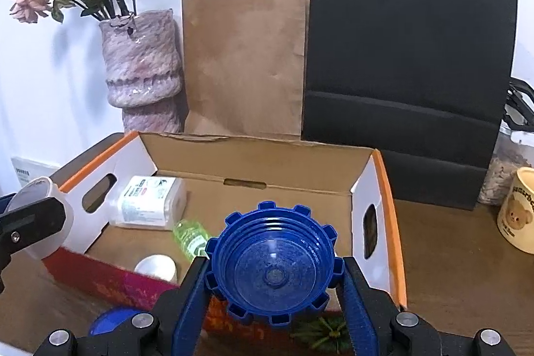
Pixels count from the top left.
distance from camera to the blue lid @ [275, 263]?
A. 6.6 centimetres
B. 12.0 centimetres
B

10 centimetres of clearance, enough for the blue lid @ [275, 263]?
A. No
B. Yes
B

